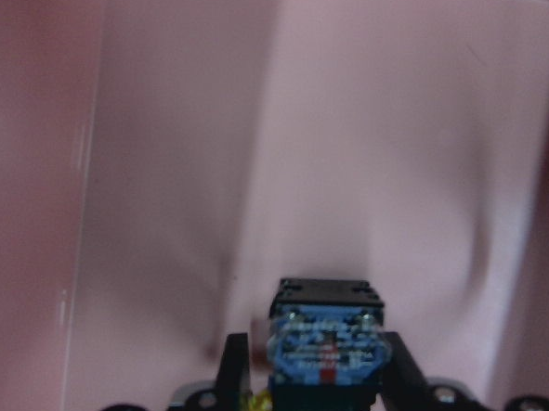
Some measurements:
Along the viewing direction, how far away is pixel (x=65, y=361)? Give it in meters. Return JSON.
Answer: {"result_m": 0.162}
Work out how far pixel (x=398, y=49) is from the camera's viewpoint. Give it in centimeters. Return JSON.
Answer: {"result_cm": 14.5}
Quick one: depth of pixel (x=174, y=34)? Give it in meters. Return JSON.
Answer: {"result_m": 0.146}
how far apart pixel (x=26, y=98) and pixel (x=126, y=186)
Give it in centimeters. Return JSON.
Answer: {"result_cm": 4.1}
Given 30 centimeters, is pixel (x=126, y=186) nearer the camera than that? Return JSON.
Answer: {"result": true}
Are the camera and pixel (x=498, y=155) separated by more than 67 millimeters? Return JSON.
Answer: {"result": true}
